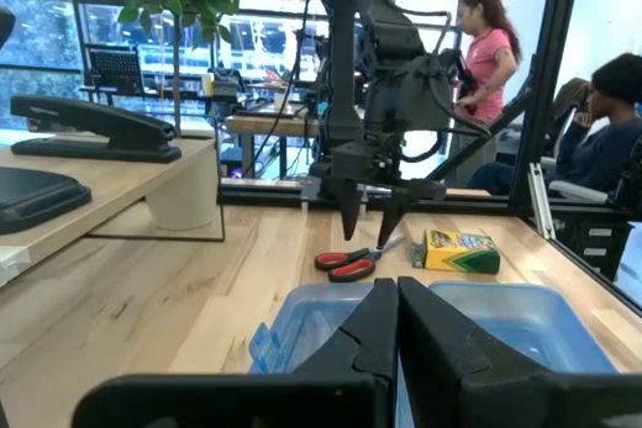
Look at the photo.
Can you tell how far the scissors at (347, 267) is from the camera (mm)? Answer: 521 mm.
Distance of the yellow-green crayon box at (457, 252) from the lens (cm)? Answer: 54.4 cm.
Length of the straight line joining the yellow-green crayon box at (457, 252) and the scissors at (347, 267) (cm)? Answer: 15.1 cm.
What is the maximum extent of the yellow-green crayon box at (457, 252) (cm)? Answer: 11.7 cm.
